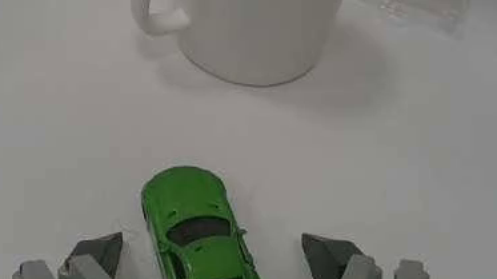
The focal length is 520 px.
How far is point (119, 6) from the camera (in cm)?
31.9
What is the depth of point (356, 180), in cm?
26.3
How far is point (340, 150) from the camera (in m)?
0.274
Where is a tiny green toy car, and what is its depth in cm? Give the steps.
Location: (204, 258)
Opposite edges: (158, 253), (236, 224)
Size in the image = √((236 − 158)² + (253 − 224)²) = 83 px
Real size ≈ 3.4 cm
Distance from the camera = focal length × real size ÷ size in the image = 520 × 3.4 ÷ 83 = 21.3 cm
